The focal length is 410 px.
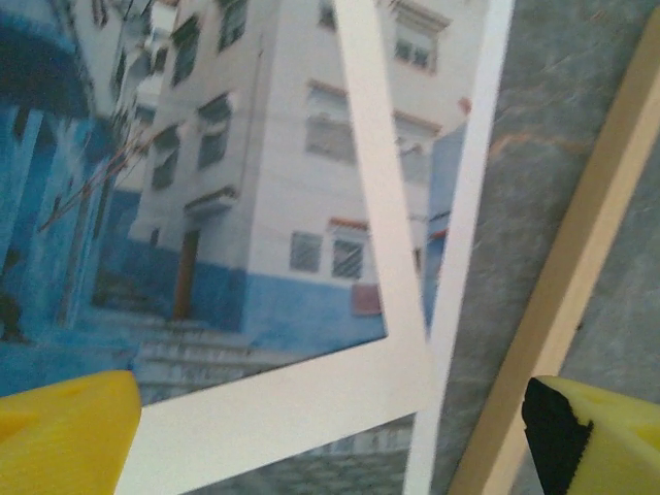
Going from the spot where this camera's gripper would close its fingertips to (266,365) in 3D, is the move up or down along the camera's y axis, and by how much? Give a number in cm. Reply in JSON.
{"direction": "down", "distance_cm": 2.8}

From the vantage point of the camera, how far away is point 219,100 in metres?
0.200

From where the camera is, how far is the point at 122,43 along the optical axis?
0.186m

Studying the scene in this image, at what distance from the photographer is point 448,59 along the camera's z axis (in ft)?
0.772

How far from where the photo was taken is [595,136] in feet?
0.903

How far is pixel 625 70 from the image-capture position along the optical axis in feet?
0.916

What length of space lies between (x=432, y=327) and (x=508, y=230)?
8.1 cm

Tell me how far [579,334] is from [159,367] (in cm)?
27.4

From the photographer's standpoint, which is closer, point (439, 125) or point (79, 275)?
point (79, 275)

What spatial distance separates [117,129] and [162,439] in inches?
6.03

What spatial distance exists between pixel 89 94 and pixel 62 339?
0.373 ft

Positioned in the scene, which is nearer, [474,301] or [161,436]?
[161,436]

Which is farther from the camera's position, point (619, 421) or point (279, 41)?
point (279, 41)

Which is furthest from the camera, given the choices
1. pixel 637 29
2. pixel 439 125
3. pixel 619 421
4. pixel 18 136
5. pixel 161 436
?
pixel 637 29

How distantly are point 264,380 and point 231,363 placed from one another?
0.020 meters

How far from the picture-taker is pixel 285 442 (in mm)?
221

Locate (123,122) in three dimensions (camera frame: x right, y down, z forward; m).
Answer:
(-0.094, -0.059, 0.188)

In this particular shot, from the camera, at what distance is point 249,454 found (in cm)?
21.5

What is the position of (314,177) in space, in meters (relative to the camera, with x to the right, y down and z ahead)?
(-0.006, -0.038, 0.216)

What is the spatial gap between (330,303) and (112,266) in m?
0.111

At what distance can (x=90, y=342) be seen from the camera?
19.0cm

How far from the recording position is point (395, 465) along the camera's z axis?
24.2 cm

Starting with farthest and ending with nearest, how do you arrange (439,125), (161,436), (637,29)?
(637,29), (439,125), (161,436)

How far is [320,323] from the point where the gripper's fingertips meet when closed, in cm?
12.9

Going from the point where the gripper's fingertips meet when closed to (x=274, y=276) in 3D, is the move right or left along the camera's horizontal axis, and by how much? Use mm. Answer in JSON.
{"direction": "left", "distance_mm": 28}

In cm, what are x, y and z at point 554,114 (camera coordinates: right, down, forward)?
(15.0, -8.7, 26.4)

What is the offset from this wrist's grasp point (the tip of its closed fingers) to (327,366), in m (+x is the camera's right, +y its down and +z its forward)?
(0.000, 0.031, 0.132)
